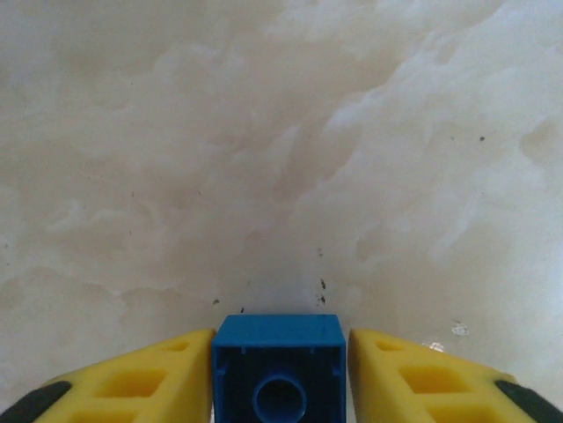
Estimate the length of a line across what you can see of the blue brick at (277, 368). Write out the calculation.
Actual size ≈ 3.1 cm
Endpoints: (213, 368), (345, 368)
Size in the image = 345 - 213 = 132 px
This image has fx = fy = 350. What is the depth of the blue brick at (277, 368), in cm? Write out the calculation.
Depth = focal length * actual size / size in the image = 350 * 3.1 / 132 = 8.2 cm
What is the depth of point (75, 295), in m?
0.106
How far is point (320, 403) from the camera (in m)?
0.083
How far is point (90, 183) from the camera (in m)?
0.103
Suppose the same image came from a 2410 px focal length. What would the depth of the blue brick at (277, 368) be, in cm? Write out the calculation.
Depth = focal length * actual size / size in the image = 2410 * 3.1 / 132 = 56.6 cm
